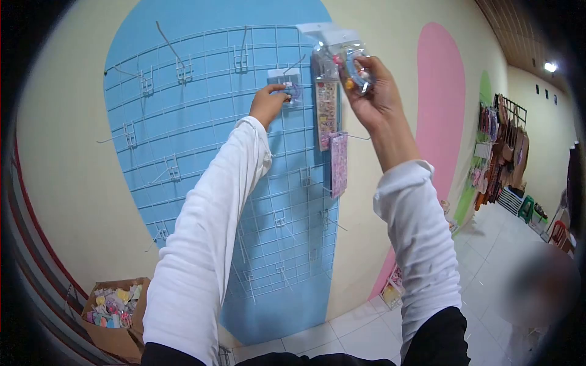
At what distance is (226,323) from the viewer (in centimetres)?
74.2

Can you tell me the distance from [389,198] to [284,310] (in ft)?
3.018

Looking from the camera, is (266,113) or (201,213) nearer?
(201,213)

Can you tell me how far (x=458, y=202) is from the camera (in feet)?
4.016

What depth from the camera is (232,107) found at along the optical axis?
1.348 ft

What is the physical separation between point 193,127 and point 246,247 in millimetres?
413

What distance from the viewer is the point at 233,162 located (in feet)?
0.813

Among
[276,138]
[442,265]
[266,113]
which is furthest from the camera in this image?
[276,138]

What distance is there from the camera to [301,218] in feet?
2.056

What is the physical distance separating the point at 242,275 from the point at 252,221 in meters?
0.252

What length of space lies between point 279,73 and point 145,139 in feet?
1.222

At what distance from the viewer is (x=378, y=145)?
21.7cm

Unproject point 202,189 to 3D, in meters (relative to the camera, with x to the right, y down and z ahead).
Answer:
(-0.116, 0.001, 0.216)

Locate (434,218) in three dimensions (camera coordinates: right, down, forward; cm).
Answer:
(17.5, 3.6, 18.5)

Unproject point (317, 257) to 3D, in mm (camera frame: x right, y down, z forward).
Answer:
(98, 282, 746)

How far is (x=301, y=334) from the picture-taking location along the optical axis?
110.6cm

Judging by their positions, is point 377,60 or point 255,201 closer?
point 377,60

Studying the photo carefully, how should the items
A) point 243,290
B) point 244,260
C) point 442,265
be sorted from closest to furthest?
point 442,265
point 244,260
point 243,290

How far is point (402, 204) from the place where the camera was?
20.8 cm

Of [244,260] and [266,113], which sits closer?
[266,113]

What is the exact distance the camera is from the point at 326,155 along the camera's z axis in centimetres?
55.7

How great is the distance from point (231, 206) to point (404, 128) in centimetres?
24.2

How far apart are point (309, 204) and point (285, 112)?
0.998 ft
